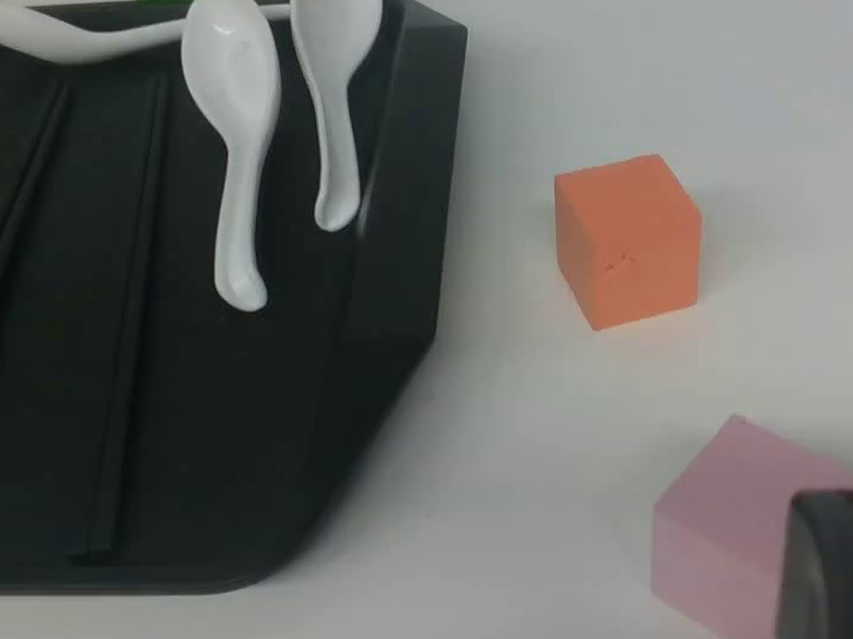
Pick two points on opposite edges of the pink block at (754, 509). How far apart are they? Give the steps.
True span ~ 4.5 cm
Edge pixels: (697, 623), (789, 441)
Span in pixels = sqrt((789 - 697)**2 + (623 - 441)**2) = 204 px
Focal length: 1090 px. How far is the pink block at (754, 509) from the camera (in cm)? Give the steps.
Distance from the camera = focal length * true span / span in pixels = 1090 * 4.5 / 204 = 24.0 cm
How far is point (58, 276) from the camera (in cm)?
35.1
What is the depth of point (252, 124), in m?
0.368
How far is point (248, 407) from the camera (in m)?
0.300
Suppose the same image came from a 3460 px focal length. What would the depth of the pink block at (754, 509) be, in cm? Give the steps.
Distance from the camera = focal length * true span / span in pixels = 3460 * 4.5 / 204 = 76.3 cm
